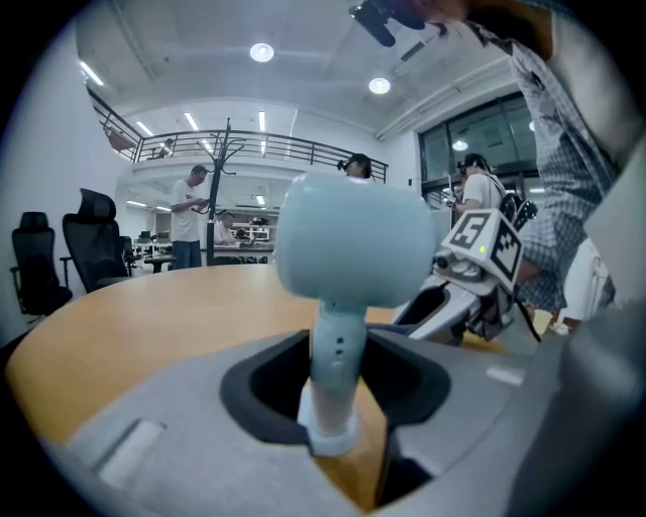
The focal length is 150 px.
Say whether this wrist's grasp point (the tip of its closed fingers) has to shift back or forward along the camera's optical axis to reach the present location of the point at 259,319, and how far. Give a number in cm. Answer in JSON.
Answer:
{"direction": "forward", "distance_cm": 13.8}

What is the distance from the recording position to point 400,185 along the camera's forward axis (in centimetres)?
382.9

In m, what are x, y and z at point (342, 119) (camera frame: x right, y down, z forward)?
(0.436, -3.910, 3.433)

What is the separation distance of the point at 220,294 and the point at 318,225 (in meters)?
0.40

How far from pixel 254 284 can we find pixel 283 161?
3.36m

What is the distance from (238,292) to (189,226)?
1.67 m

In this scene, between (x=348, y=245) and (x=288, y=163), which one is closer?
(x=348, y=245)

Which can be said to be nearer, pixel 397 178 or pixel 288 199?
pixel 288 199

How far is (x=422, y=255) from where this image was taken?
61 millimetres

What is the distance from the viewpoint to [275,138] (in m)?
3.08

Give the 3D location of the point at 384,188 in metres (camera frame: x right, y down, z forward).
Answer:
(0.025, -0.030, 0.061)

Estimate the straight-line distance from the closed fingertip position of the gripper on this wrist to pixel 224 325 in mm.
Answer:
214

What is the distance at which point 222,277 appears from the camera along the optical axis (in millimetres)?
488

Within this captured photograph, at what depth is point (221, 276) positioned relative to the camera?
1.645 ft

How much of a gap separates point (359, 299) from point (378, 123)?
5.58 meters

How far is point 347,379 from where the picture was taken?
0.08 metres

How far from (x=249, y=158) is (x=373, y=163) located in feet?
11.21

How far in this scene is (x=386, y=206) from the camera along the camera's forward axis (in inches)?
2.33

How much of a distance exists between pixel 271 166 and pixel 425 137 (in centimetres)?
419.7

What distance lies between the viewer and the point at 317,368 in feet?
0.26

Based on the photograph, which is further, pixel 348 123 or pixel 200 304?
pixel 348 123

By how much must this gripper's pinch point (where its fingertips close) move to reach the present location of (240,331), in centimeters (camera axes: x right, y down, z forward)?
(-14.2, 6.3, 9.3)

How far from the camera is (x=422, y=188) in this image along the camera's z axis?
3494 mm

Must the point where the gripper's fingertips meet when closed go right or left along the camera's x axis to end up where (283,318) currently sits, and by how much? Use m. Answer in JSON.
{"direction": "left", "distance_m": 0.089}

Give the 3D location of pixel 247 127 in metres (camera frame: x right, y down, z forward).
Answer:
(-2.653, -4.327, 3.812)

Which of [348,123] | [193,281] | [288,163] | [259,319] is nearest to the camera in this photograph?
[259,319]

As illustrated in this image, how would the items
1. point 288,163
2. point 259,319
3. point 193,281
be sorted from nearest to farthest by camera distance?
point 259,319
point 193,281
point 288,163
